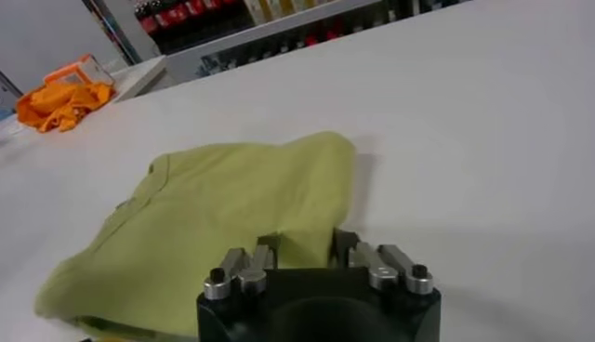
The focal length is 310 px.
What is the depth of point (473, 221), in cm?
21.1
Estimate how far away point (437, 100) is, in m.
0.314
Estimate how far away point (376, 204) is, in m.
0.249
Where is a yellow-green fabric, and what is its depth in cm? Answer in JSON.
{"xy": [221, 193], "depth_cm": 29.0}
